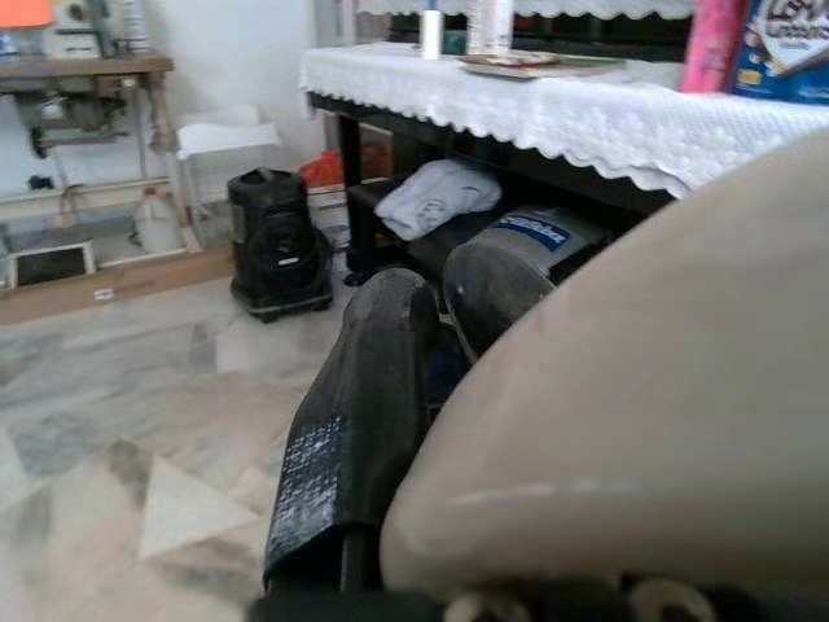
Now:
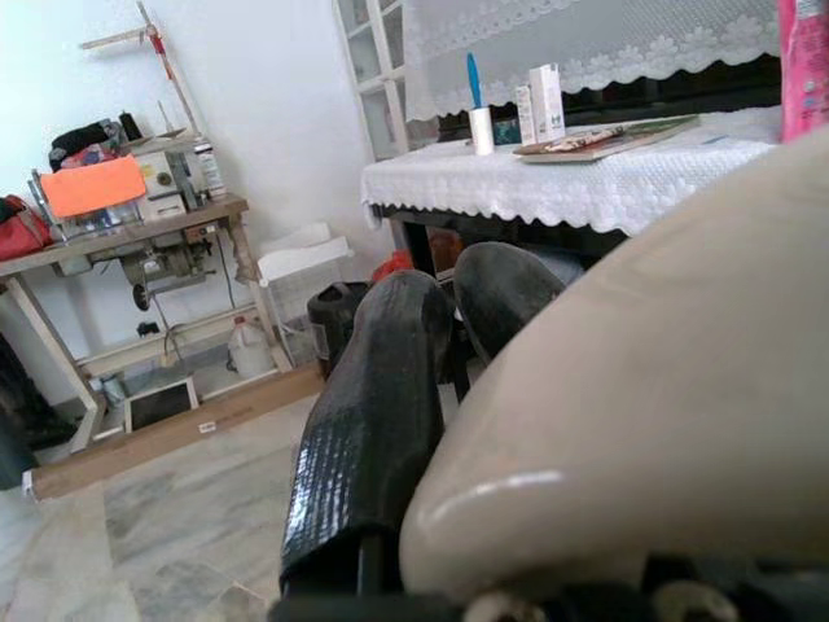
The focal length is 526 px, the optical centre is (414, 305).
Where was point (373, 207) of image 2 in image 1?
[310, 95]
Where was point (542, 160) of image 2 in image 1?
[481, 70]
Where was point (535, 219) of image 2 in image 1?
[466, 129]
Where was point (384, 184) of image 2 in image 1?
[324, 72]
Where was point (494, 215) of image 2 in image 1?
[428, 120]
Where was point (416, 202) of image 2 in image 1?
[354, 96]
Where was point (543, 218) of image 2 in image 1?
[473, 128]
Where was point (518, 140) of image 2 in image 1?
[464, 52]
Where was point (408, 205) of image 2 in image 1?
[346, 98]
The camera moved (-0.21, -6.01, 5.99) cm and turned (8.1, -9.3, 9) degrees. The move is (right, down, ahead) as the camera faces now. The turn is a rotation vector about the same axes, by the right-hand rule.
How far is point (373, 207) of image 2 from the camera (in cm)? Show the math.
Same point in image 1: (310, 95)
Lens distortion: small
Without the rotation = (310, 95) rotated by (-8.1, 9.3, -9) degrees = (375, 191)
Disparity in y = 191 - 207 = -16 px
Pixels from centre = 191 - 305 = -114 px
Depth = (focal length * move down - pixels from centre * move ahead) / disparity = (526 * (-6.01) - (-114) * 5.99) / (-16) = (-3161.26 - (-682.86)) / (-16) = -2478.4 / (-16) = 154.9 cm
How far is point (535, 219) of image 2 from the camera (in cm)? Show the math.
Same point in image 1: (466, 129)
Lens distortion: small
Without the rotation = (466, 129) rotated by (-8.1, 9.3, -9) degrees = (528, 193)
Disparity in y = 193 - 219 = -26 px
Pixels from centre = 193 - 305 = -112 px
Depth = (focal length * move down - pixels from centre * move ahead) / disparity = (526 * (-6.01) - (-112) * 5.99) / (-26) = (-3161.26 - (-670.88)) / (-26) = -2490.38 / (-26) = 95.8 cm
